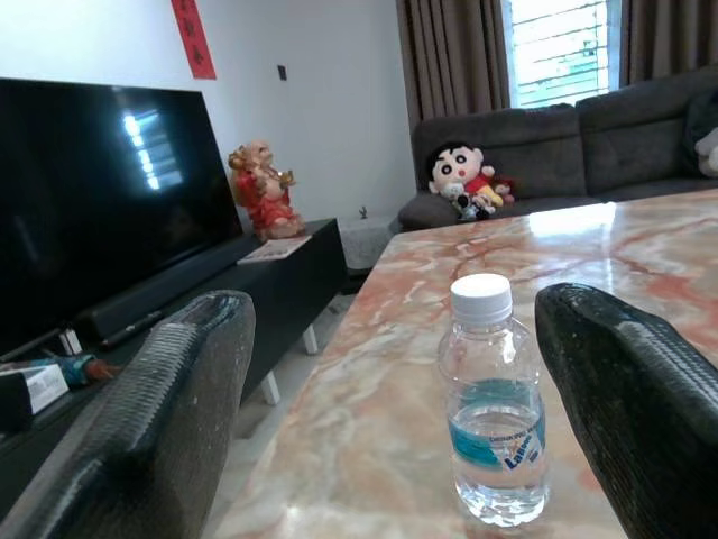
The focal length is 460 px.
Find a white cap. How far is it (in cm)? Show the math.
Position in the image: (482, 302)
Edge pixels: (451, 299), (511, 299)
Size in pixels = 511 - 451 = 60 px
Physical size ~ 2.7 cm
Distance = focal length * physical size / size in pixels = 460 * 2.7 / 60 = 20.7 cm
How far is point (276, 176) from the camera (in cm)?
186.3
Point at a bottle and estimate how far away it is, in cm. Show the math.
Position in the image: (487, 350)
Edge pixels: (446, 406), (539, 394)
Size in pixels = sqrt((539 - 446)**2 + (406 - 394)**2) = 94 px
Physical size ~ 4.5 cm
Distance = focal length * physical size / size in pixels = 460 * 4.5 / 94 = 22.0 cm
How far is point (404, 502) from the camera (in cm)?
27.0
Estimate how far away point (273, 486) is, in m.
0.31
